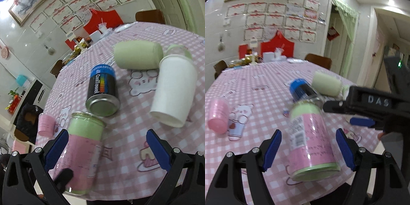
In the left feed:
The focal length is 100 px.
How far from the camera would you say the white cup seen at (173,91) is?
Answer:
Estimated at 9.1 cm.
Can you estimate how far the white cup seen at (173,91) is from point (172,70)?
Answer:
Estimated: 3.1 cm.
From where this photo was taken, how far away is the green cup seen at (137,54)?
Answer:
18.0 cm or so.
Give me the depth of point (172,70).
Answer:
I'd say 9.9 cm.
